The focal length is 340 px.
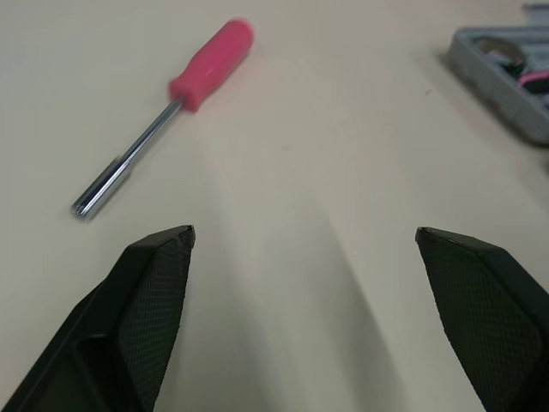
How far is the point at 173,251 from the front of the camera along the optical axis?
84mm

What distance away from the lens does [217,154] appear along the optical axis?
0.172 meters

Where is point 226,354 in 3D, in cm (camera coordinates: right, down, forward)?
(-1.6, 5.0, 11.3)

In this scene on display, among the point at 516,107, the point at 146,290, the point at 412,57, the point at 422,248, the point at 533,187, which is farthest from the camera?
the point at 412,57

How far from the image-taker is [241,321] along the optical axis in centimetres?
12.1

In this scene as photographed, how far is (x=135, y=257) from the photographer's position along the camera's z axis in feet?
0.231

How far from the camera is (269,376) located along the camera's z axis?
0.366 feet

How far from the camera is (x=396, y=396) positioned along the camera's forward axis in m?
0.111

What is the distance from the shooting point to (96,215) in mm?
141

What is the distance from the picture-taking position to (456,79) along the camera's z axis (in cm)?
24.3

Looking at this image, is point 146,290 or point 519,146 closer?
point 146,290

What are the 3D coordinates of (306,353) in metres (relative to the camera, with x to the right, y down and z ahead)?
(0.011, 0.052, 0.118)

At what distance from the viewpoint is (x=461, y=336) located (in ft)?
0.256

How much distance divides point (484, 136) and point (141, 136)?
19.5cm

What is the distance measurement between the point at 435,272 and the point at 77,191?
143 millimetres

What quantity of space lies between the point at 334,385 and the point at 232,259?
5.8 cm

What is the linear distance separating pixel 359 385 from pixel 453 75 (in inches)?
9.06

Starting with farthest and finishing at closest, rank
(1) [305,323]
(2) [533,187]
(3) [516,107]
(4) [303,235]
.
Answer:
(3) [516,107], (2) [533,187], (4) [303,235], (1) [305,323]

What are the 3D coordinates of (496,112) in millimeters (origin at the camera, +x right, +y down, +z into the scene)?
(148, -62, 224)

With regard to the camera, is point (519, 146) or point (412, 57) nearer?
point (519, 146)

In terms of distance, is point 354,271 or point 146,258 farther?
point 354,271

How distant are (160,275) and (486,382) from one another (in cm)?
7.2

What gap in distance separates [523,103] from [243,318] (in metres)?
0.217
